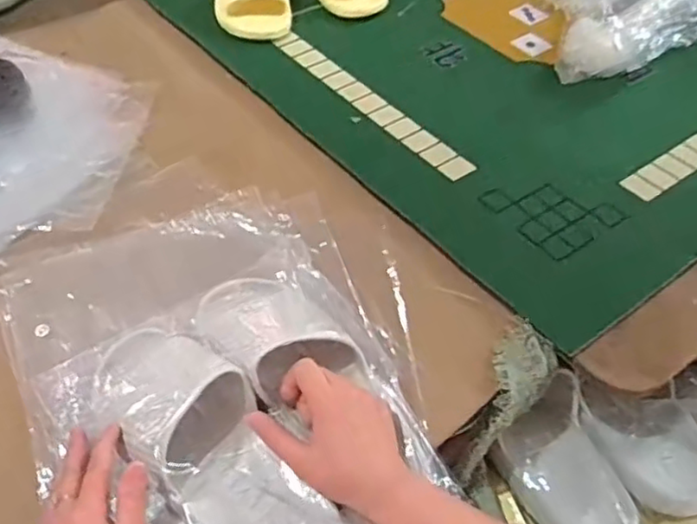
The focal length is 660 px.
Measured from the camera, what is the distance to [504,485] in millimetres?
656

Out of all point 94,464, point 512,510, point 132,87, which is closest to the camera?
point 94,464

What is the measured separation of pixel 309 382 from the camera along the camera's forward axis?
513 mm

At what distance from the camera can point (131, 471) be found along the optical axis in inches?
18.46

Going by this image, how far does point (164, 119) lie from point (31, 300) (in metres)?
0.304

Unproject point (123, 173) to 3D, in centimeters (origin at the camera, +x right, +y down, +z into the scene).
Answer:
(-26.0, -9.8, 74.5)

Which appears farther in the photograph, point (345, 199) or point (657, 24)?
point (657, 24)

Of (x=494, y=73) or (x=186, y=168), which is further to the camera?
(x=494, y=73)

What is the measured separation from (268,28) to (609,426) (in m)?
0.679

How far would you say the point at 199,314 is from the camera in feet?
2.009

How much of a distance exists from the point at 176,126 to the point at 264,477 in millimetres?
475

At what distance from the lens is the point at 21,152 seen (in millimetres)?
748

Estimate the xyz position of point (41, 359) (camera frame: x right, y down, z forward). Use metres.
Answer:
(-0.284, 0.090, 0.577)

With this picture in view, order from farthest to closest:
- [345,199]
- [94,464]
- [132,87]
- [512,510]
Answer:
[132,87]
[345,199]
[512,510]
[94,464]

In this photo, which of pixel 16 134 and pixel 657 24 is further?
pixel 657 24

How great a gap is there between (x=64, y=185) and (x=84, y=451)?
0.348 metres

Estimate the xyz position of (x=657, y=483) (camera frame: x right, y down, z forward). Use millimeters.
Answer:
(280, 205, 604)

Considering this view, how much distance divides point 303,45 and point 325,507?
2.199 feet

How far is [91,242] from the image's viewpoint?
679 mm

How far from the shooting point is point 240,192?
73.1cm

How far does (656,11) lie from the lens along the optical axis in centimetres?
96.3

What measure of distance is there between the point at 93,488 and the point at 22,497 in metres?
0.121

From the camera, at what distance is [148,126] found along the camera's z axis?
812 millimetres
